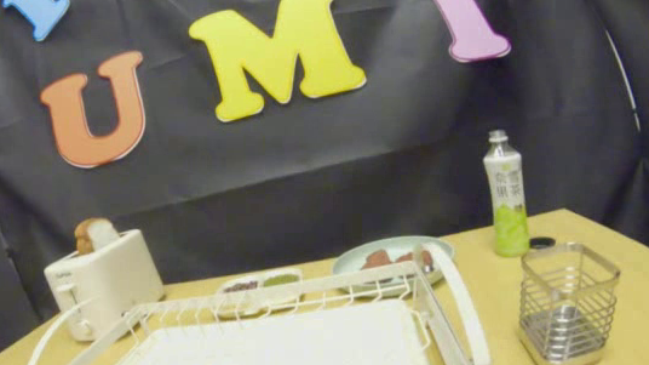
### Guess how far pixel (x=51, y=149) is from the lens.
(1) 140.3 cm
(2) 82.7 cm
(2) 82.7 cm

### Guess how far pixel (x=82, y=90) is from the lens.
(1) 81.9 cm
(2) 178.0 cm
(1) 81.9 cm

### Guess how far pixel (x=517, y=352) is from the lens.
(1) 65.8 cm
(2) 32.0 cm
(2) 32.0 cm

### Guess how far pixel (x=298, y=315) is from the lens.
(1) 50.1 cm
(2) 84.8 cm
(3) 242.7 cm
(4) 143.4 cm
(1) 50.1 cm

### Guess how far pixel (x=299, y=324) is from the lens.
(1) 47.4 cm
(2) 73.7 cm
(1) 47.4 cm

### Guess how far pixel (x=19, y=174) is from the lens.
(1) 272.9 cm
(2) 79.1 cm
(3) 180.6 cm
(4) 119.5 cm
(2) 79.1 cm

